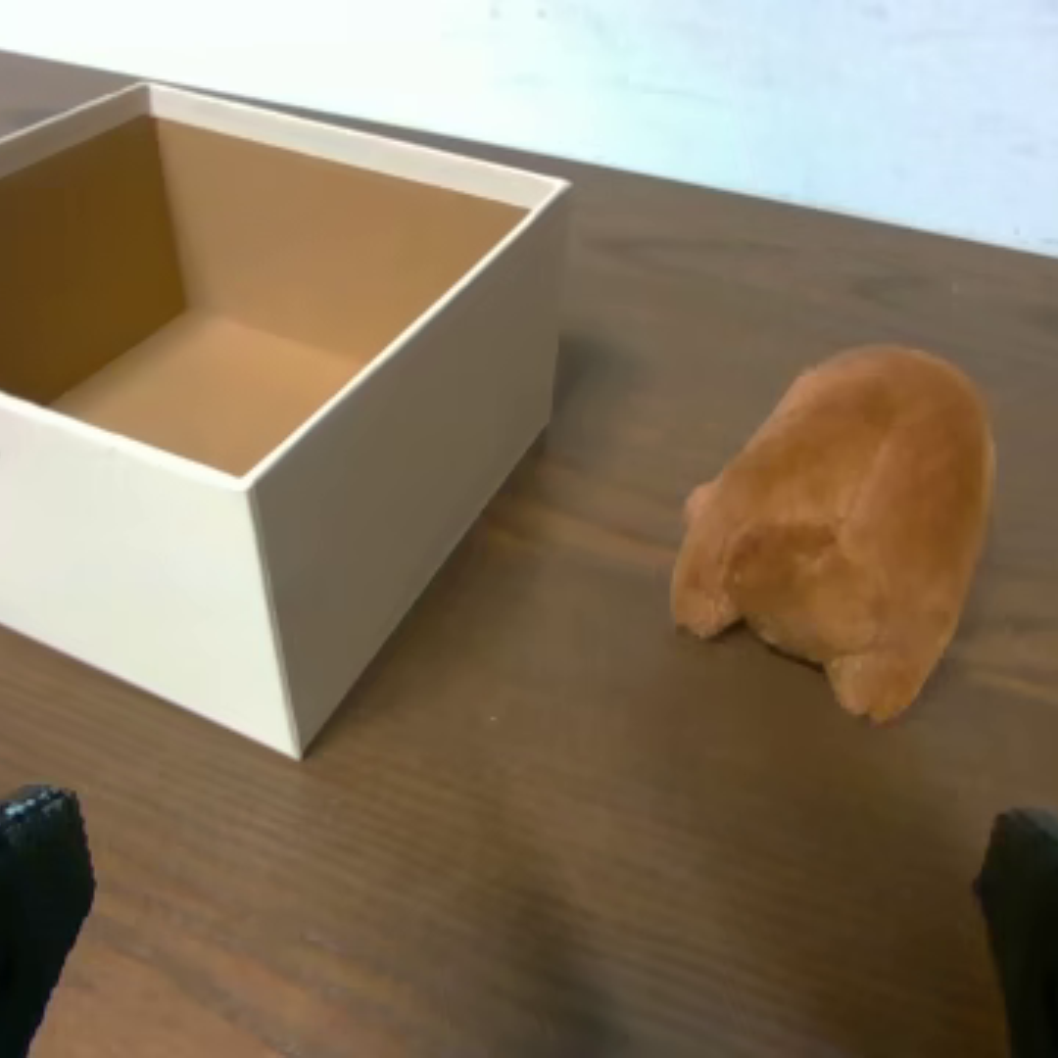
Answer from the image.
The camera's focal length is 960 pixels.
- breadth of the plush: 0.07 m
